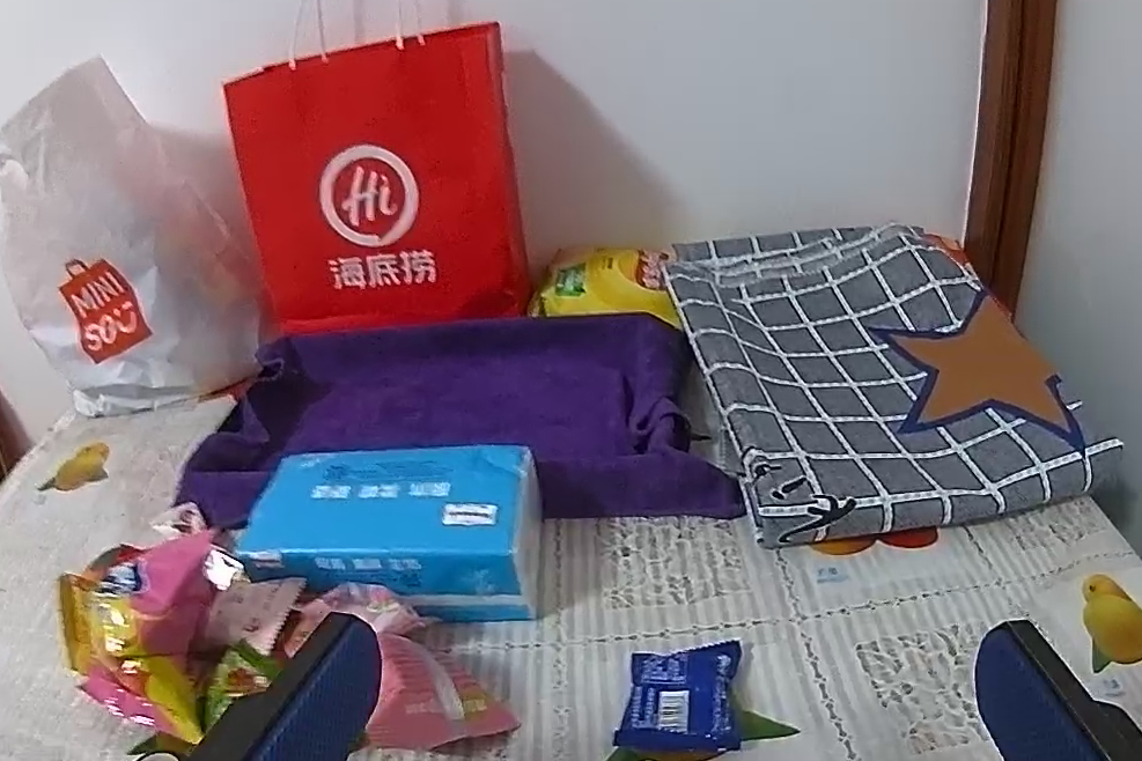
The range from the camera to the grey checked cloth at (815, 397) is four hundred seventy-five millimetres.
Measured from the camera, the closer of the small blue packet at (679, 710) and the yellow snack bag at (590, 281) is the small blue packet.
The picture puts the blue tissue pack at (442, 527) at a depth of three hundred twenty-six millimetres.
